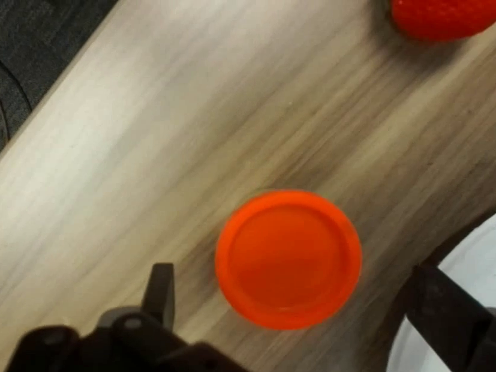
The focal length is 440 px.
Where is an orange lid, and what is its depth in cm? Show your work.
Location: (268, 239)
Opposite edges: (215, 260), (361, 260)
Apparent span = 361 - 215 = 146 px
Real span ≈ 5.1 cm
Depth = focal length × real span / apparent span = 440 × 5.1 / 146 = 15.4 cm
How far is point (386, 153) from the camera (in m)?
0.20
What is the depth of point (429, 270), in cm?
14.7
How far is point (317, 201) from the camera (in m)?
0.15
